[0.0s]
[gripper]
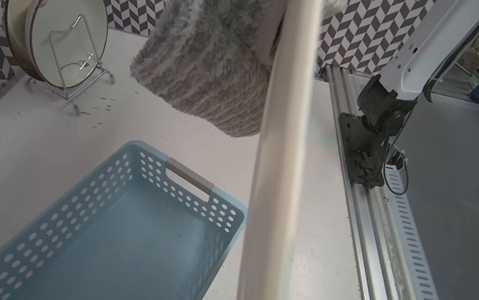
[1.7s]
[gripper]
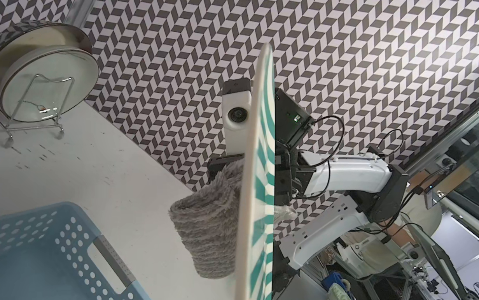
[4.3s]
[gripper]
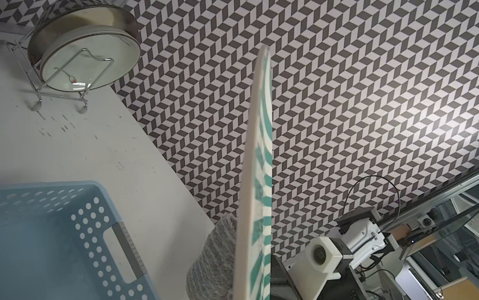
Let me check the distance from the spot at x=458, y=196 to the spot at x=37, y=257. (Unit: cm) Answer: approximately 100.7 centimetres
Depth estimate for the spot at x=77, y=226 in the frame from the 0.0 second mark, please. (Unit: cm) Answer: approximately 34.9 centimetres
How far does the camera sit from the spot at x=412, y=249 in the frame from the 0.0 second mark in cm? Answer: approximately 45.1 centimetres
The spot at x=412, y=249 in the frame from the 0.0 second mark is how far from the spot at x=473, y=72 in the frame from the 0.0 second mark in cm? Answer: approximately 58.6 centimetres
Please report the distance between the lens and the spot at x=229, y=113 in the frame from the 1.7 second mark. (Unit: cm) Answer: approximately 28.8 centimetres
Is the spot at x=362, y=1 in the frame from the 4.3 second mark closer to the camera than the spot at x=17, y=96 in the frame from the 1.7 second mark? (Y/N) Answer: N
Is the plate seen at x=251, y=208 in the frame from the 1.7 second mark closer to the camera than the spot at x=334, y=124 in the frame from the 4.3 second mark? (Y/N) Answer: Y
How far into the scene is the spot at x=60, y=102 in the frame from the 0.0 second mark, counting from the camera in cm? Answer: approximately 50.2 centimetres
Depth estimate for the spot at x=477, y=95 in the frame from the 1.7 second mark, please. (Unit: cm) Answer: approximately 71.5 centimetres
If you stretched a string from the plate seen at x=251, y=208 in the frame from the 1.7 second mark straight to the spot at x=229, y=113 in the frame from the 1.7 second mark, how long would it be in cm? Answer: approximately 21.6 centimetres
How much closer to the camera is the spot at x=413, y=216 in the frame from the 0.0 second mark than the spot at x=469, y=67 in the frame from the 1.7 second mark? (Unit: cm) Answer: 20.4 centimetres
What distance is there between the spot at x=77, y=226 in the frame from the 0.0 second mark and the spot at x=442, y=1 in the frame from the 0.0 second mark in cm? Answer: approximately 56.3 centimetres
